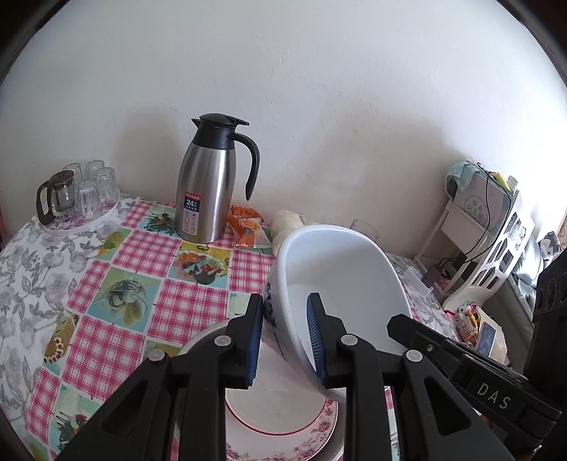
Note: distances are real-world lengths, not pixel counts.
distance between the point at (x=321, y=325) and the point at (x=136, y=131): 643 millimeters
nearest pick (the point at (x=230, y=73), the point at (x=261, y=325)): The point at (x=261, y=325)
sensor-to-point at (x=321, y=325) distance: 87 millimeters
the point at (x=136, y=131) depth: 437 millimeters
estimated depth of the point at (x=222, y=110): 452 millimeters
